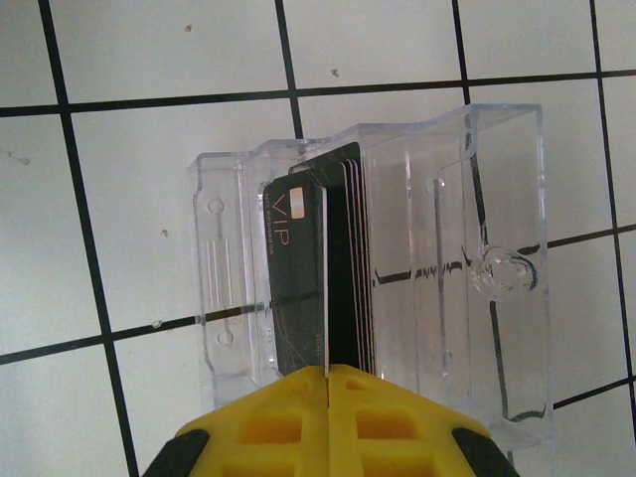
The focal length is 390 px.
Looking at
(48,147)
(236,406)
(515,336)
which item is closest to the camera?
(236,406)

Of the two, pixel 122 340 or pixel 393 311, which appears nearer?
pixel 122 340

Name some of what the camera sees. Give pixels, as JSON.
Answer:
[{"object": "dark credit card", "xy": [299, 279]}, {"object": "clear tray", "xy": [477, 199]}]

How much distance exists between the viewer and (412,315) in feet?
0.69

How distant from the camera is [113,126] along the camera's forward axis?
6.66 inches

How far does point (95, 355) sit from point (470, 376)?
0.633ft

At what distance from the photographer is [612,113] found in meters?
0.25

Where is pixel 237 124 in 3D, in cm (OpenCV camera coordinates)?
(-3.8, -5.5, 18.4)

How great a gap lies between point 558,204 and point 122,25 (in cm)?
25.2

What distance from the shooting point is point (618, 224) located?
251 millimetres

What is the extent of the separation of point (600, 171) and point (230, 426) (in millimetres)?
276

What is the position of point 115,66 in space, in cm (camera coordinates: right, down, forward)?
(-8.8, -7.7, 16.9)

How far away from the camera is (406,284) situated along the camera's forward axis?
20.9 centimetres

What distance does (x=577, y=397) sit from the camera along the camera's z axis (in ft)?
0.80

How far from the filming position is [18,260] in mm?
160

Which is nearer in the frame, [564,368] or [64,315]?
[64,315]

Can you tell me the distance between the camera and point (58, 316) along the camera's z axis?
0.541 ft

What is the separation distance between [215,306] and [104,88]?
10.7 centimetres
